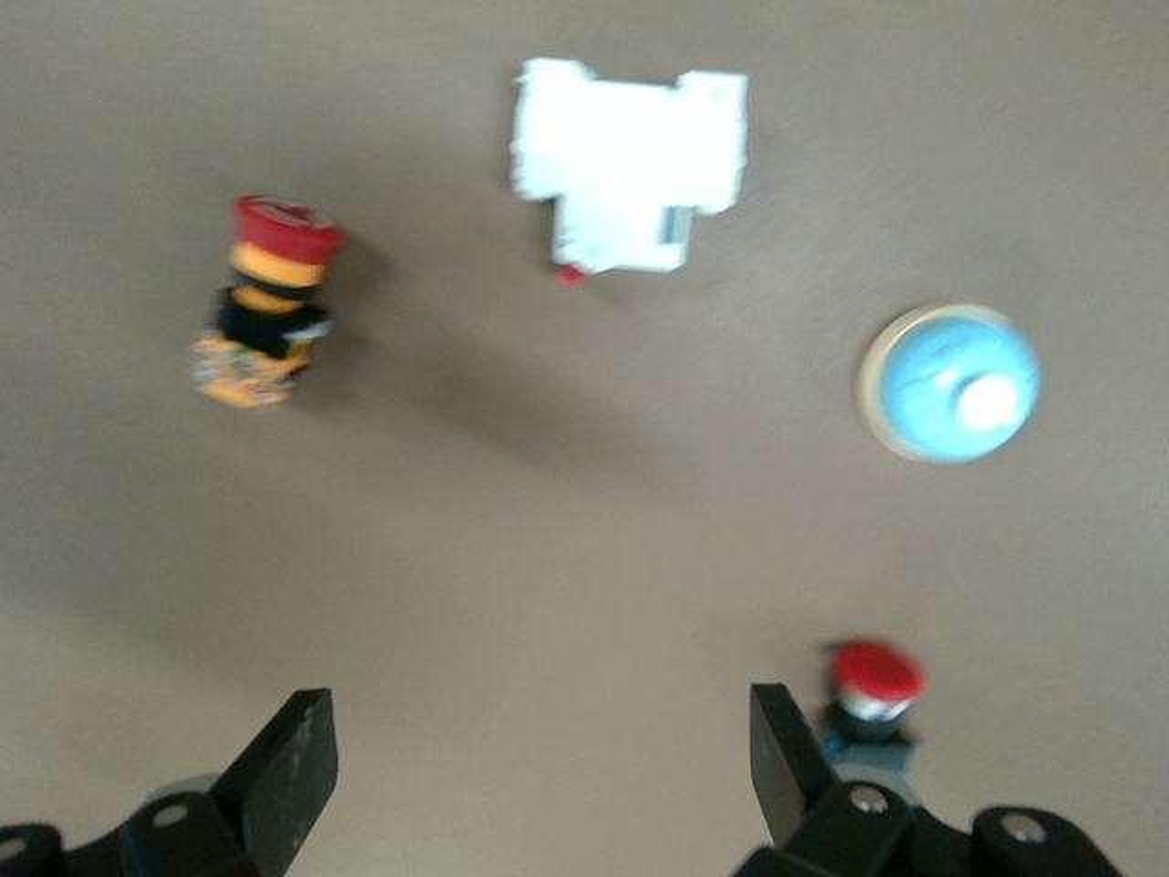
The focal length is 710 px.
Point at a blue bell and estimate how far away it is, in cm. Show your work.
Position in the image: (947, 388)
Edges: (948, 306), (948, 463)
Size in pixels = 463 − 306 = 157 px
True size ≈ 6.4 cm
Distance = focal length × true size / size in pixels = 710 × 6.4 / 157 = 28.9 cm
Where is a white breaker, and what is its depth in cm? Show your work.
Position in the image: (631, 156)
Edges: (514, 161), (740, 180)
Size in pixels = √((740 − 514)² + (180 − 161)²) = 227 px
True size ≈ 7.9 cm
Distance = focal length × true size / size in pixels = 710 × 7.9 / 227 = 24.7 cm
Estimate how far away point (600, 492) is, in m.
0.32
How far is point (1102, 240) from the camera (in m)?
0.29
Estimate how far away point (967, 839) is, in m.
0.10
